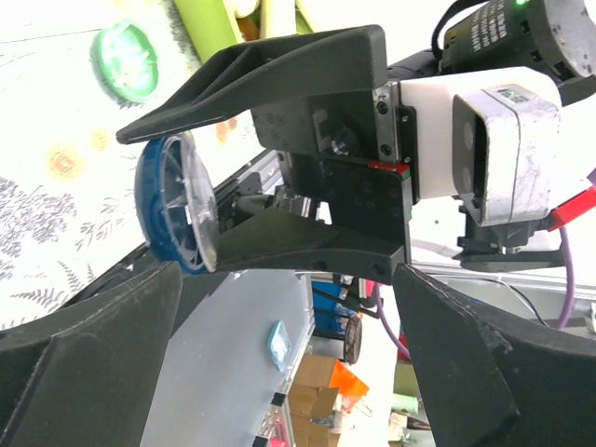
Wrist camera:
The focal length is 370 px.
* **point (299, 26) depth estimate (centimeters):** 48.1
* **depth to point (226, 33) (centimeters):** 40.7
* **point (542, 210) depth (centimeters):** 12.9
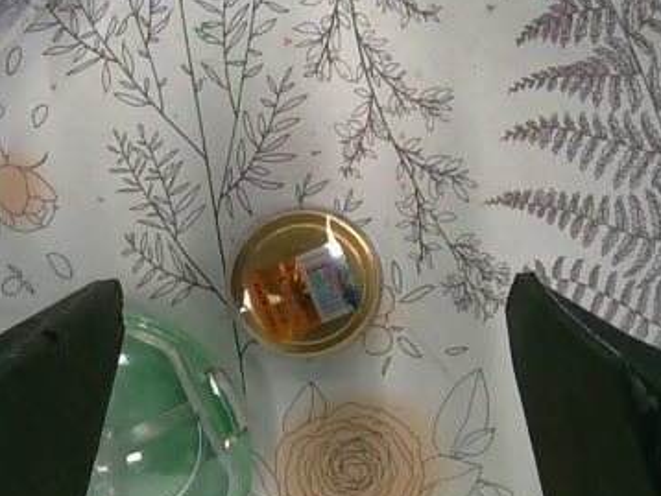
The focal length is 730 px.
* **point (418, 148) depth estimate (centimeters):** 19.1
* **depth to point (421, 450) (centimeters):** 20.2
* **point (2, 58) depth (centimeters):** 18.3
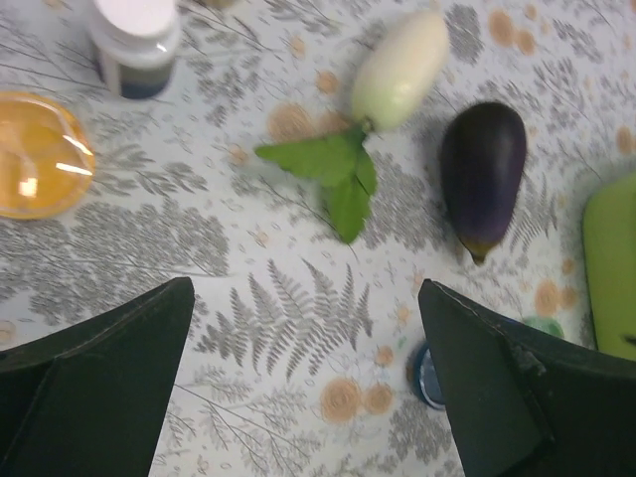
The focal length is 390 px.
* **point (212, 410) depth estimate (centimeters):** 29.5
* **depth to point (371, 71) (centimeters):** 30.9
* **point (336, 110) depth (centimeters):** 34.0
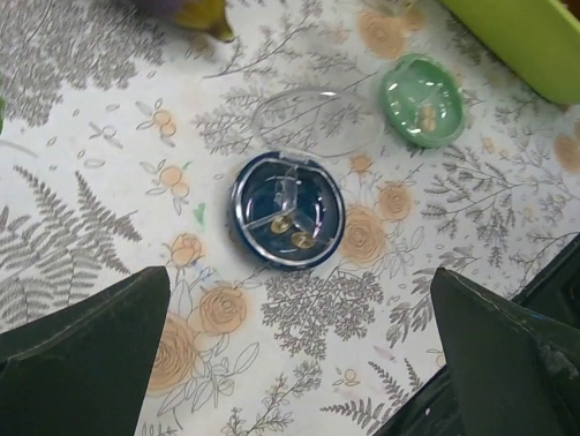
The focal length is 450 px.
* **point (449, 427) depth estimate (centimeters):** 29.8
* **depth to point (286, 299) (centimeters):** 27.3
* **point (247, 84) depth (centimeters):** 30.1
